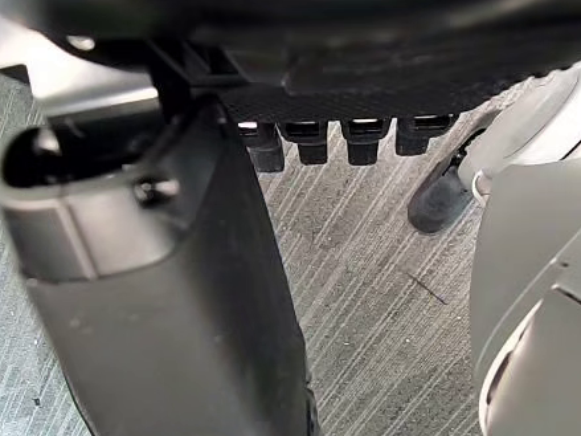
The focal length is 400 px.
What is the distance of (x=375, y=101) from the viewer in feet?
0.263

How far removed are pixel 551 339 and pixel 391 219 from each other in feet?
1.710

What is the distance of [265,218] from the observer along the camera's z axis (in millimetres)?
74

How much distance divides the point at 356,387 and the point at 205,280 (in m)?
0.680

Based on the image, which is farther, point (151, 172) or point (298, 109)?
point (298, 109)

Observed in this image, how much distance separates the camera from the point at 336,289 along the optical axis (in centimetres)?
65.0

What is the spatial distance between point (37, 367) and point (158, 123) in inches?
41.91

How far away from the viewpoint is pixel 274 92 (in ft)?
0.256

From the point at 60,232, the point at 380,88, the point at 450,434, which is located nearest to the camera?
the point at 60,232

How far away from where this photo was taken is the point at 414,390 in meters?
0.622

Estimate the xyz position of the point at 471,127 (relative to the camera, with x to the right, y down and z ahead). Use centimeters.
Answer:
(25.2, -12.6, 54.4)

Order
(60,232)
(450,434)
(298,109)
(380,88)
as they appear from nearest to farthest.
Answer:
(60,232) → (380,88) → (298,109) → (450,434)

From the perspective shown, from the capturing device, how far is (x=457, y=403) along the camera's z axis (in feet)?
1.966

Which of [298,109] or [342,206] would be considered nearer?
[298,109]

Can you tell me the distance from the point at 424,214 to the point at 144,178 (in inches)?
22.82

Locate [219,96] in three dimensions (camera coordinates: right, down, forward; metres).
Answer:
(-0.012, -0.021, 0.074)

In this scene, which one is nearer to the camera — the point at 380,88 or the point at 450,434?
the point at 380,88

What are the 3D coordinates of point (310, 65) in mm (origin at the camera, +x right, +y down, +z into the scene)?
(3, -20, 53)

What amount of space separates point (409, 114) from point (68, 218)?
0.236ft

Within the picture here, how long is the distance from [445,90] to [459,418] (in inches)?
26.52

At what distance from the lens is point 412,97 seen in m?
0.077

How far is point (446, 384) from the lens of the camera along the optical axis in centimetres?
60.1

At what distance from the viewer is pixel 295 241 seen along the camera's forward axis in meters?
0.666
